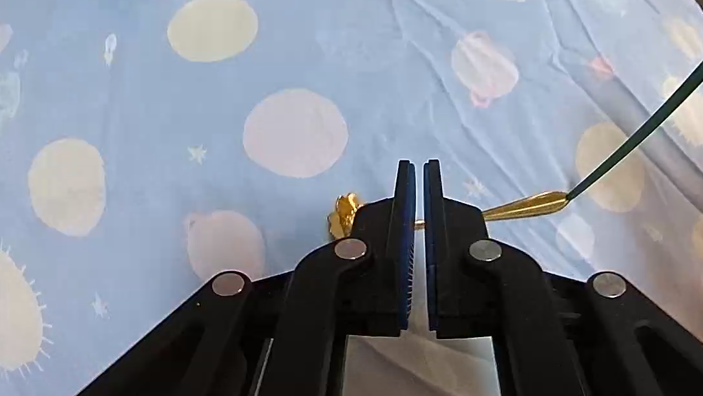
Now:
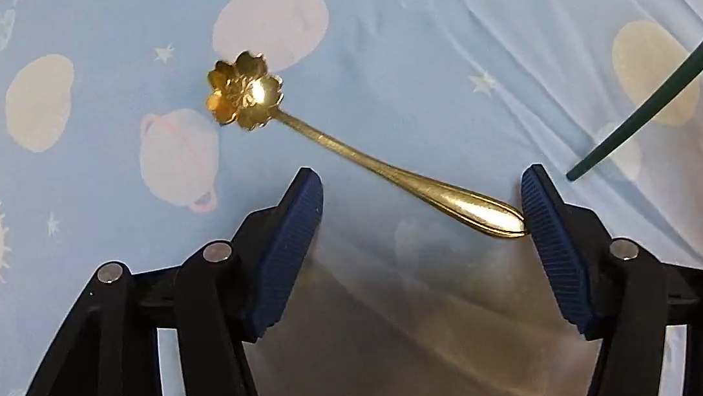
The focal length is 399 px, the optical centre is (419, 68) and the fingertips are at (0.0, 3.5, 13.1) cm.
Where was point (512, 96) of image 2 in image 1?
[496, 198]
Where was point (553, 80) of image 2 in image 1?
[527, 183]
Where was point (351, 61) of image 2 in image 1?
[370, 170]
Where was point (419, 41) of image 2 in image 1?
[423, 153]
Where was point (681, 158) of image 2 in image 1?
[627, 237]
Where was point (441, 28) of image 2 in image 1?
[440, 141]
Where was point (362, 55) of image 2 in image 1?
[378, 165]
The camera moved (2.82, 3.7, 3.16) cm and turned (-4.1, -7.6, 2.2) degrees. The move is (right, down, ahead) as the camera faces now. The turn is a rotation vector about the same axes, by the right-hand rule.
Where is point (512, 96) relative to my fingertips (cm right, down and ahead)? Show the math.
Same point in image 1: (496, 198)
Lens distortion: too large to triangulate
Estimated depth ≈ 14.6 cm
Right of the camera = (x − centre x) × depth ÷ focal length = (512 − 419) × 14.6 ÷ 399 = 3.4 cm
Down from the camera = (y − centre y) × depth ÷ focal length = (96 − 68) × 14.6 ÷ 399 = 1.0 cm
Offset = (right, down, depth) − fingertips = (3.4, 1.0, 14.6) − (0.0, 3.5, 13.1) = (3.4, -2.5, 1.5) cm
Between the fingers? no
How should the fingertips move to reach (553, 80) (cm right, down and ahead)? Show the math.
Same point in image 1: (527, 183)
Lens distortion: too large to triangulate
Estimated depth ≈ 15.2 cm
Right of the camera ≈ 5.3 cm
Down from the camera ≈ 0.5 cm
Offset = (right, down, depth) − fingertips = (5.3, 0.5, 15.2) − (0.0, 3.5, 13.1) = (5.3, -3.0, 2.1) cm
Between the fingers? no
